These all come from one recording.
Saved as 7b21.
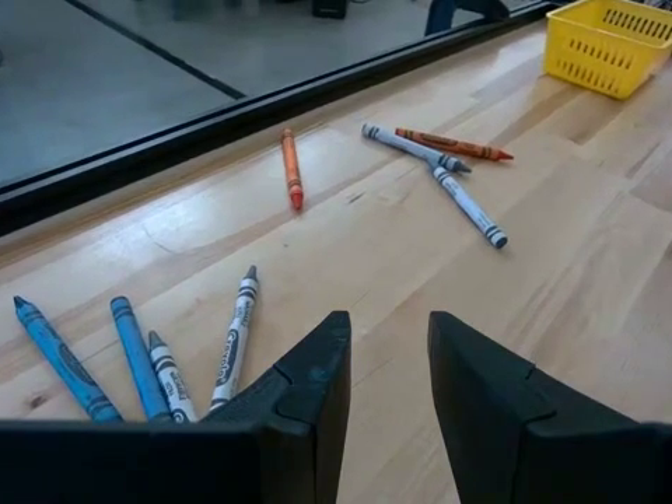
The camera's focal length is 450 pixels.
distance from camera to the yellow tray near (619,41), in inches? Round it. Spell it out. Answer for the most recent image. Sixteen inches
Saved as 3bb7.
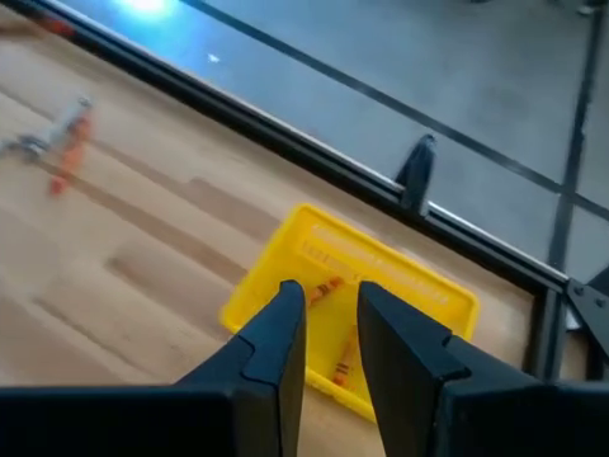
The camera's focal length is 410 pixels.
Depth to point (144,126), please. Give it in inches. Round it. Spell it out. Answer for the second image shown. Sixteen inches
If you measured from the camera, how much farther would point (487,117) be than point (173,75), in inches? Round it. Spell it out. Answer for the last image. Sixty-one inches
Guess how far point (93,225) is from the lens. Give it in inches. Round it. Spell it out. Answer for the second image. Thirteen inches
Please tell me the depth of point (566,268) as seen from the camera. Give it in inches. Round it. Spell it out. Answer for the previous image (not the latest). Ten inches
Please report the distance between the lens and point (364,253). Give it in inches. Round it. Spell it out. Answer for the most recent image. Thirteen inches
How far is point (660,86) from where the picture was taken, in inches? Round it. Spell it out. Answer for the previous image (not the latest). Nineteen inches
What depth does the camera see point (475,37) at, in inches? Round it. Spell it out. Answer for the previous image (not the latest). Twenty-one inches
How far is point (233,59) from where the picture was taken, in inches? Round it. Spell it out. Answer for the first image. One hundred five inches
